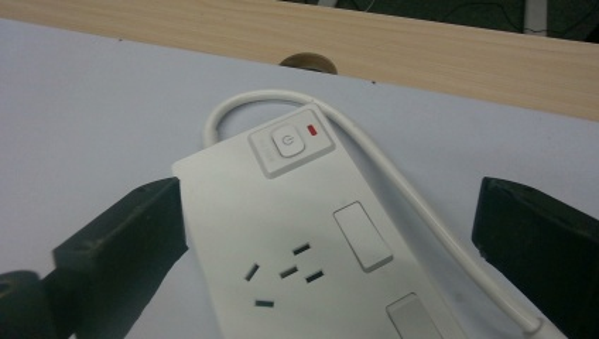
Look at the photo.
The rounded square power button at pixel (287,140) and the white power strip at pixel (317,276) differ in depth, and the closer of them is the white power strip.
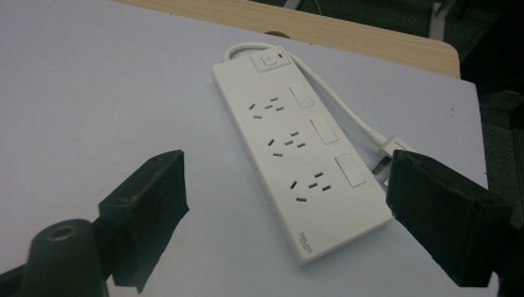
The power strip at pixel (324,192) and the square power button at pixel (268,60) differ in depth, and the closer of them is the power strip.
